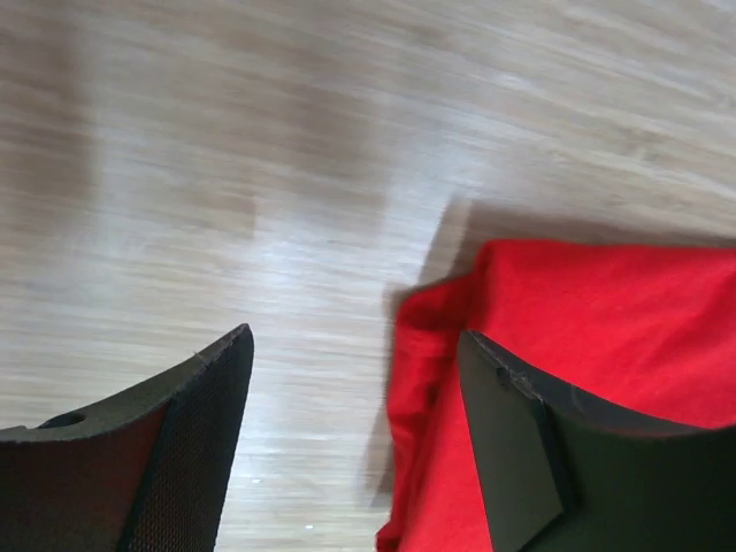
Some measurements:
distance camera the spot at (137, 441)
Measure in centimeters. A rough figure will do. 7
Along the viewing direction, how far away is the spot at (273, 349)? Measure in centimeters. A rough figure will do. 21
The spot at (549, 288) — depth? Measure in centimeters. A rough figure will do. 19
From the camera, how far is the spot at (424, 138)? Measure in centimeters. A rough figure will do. 17
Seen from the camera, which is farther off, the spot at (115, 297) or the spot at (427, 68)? spot at (115, 297)
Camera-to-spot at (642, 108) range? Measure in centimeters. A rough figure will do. 18
